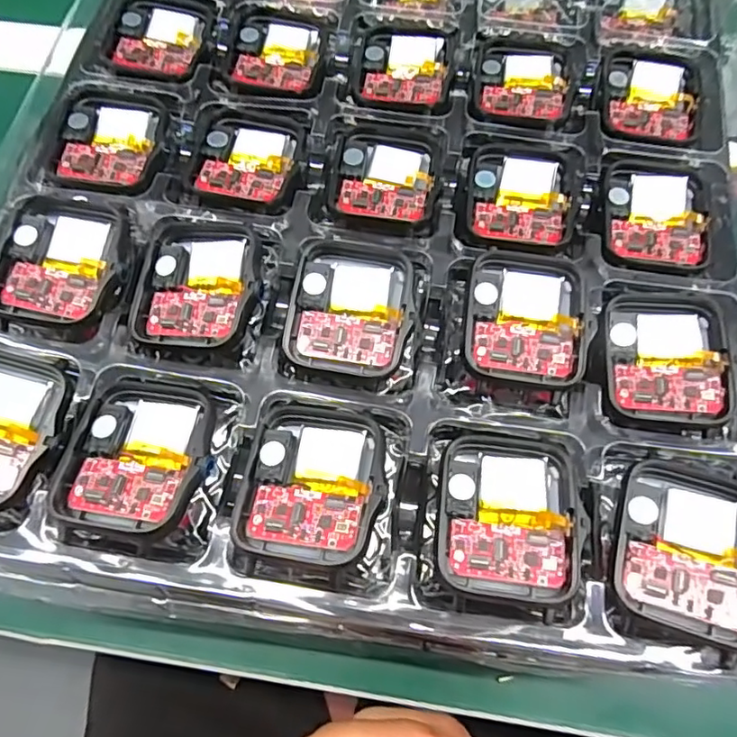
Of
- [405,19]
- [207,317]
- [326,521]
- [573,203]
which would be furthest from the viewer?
[405,19]

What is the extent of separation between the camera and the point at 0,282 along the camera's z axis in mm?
175

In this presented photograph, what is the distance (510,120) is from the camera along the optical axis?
0.691 ft

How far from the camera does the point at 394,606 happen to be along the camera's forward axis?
0.15 m

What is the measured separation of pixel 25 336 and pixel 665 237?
0.22 metres

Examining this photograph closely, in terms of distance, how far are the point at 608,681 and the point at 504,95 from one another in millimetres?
229

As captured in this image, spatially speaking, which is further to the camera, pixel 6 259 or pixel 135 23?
pixel 135 23

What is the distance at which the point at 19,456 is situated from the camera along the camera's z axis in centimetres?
15.6

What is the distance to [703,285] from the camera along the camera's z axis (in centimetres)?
18.3

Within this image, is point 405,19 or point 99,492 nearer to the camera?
point 99,492

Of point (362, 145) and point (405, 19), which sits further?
point (405, 19)

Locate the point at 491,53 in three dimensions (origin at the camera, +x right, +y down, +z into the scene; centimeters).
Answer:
(5.0, -12.7, 22.4)

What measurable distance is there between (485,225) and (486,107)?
0.05m

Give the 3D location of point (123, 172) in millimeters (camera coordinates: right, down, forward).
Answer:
(-88, -70, 199)

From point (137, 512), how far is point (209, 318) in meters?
0.06

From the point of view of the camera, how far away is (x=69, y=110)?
0.677ft

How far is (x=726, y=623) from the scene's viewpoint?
13.7 cm

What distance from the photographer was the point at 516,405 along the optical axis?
0.17 m

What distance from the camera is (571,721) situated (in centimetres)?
21.1

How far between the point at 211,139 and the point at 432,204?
3.34 inches

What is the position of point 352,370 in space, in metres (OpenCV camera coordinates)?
(-0.005, 0.001, 0.173)

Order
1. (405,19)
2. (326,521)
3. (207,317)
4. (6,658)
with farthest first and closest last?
(6,658) > (405,19) > (207,317) > (326,521)

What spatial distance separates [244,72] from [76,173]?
7.6cm
